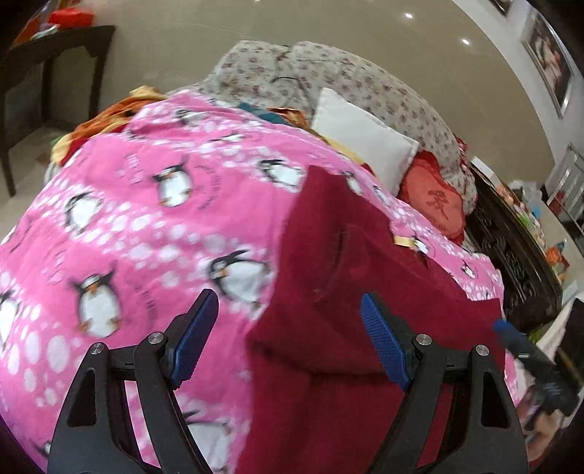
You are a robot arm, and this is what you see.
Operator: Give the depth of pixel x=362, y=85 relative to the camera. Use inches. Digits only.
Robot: 26.0
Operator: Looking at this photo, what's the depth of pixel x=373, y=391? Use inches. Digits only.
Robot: 6.3
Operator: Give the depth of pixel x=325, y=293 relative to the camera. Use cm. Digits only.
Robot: 16.6
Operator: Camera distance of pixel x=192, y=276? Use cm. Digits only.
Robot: 16.6
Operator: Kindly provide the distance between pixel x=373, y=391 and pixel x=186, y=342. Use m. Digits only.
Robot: 0.175
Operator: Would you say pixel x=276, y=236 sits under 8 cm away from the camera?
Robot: No.
